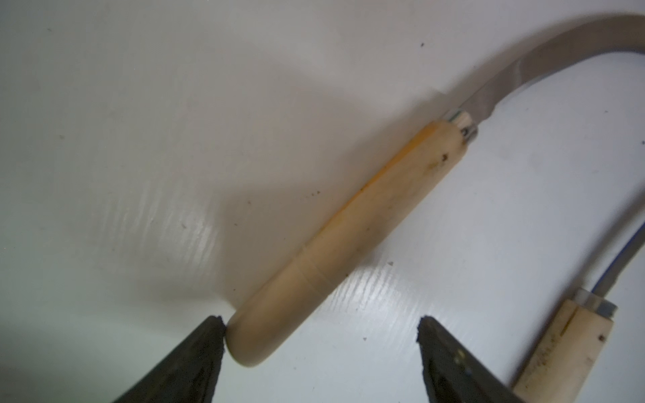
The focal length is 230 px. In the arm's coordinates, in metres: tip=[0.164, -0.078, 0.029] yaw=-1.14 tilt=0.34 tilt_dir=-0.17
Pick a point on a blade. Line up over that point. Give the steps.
Blade: at (558, 57)
Where the gripper would land: (318, 314)
Error right in the picture ≈ 0.116 m
Error up in the picture ≈ 0.109 m
Picture right, in the arm's axes = (cos(yaw), sin(yaw)) = (cos(-1.14), sin(-1.14)) = (0.418, -0.909)
Picture up, in the arm's axes = (-sin(yaw), cos(yaw)) = (0.909, 0.418)
Move = error right × picture right + error up × picture up = 0.116 × (0.418, -0.909) + 0.109 × (0.909, 0.418) = (0.148, -0.060) m
New position = tip + move = (0.164, -0.078) + (0.148, -0.060) = (0.312, -0.138) m
Distance to move = √(0.148² + (-0.060)²) = 0.160 m
Lined up before the move (within 0.02 m)? 0.160 ≥ 0.02, so no
